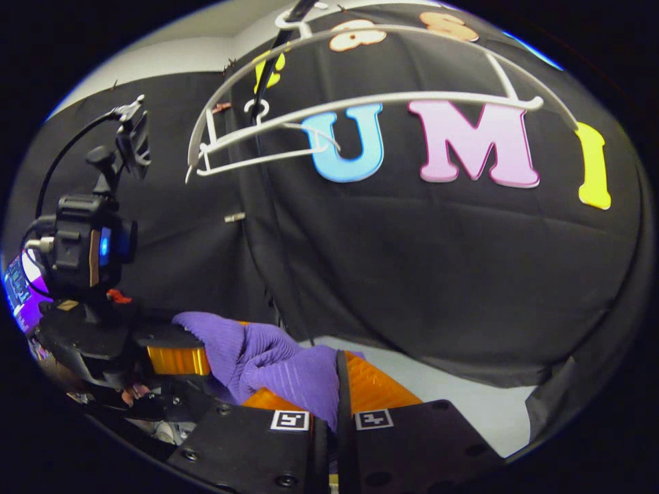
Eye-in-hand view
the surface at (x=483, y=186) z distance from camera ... 46.9 centimetres.
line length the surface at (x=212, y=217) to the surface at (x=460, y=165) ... 106.3 centimetres.
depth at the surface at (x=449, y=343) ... 71.3 centimetres.
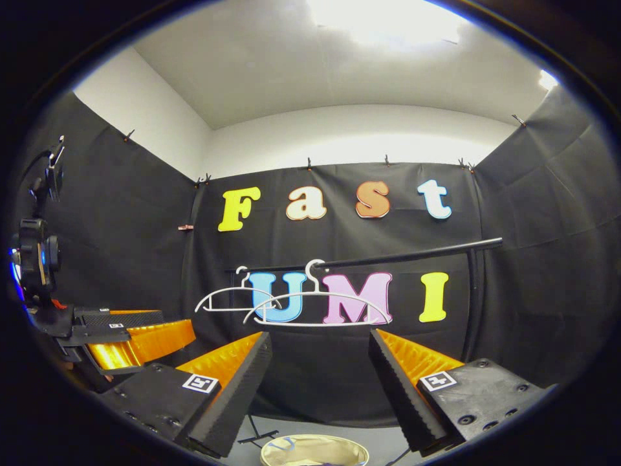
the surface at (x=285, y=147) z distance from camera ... 182.7 centimetres.
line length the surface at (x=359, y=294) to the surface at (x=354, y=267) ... 15.3 centimetres.
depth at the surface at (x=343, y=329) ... 91.6 centimetres.
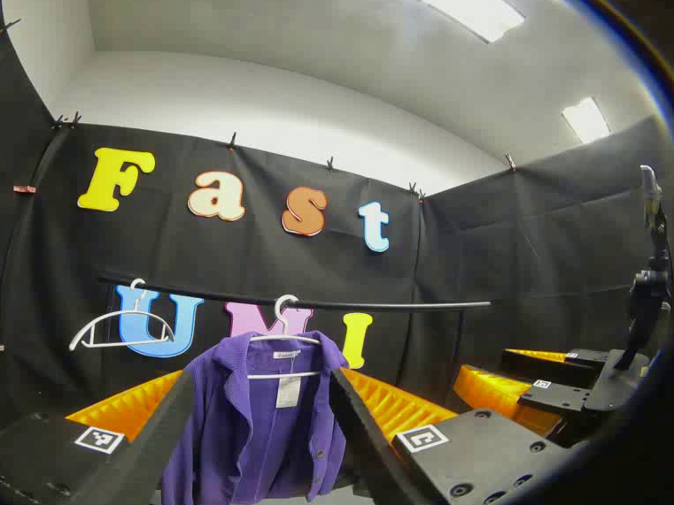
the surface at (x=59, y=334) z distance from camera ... 61.5 centimetres.
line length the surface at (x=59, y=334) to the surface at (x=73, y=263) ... 32.5 centimetres.
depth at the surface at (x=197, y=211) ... 99.7 centimetres.
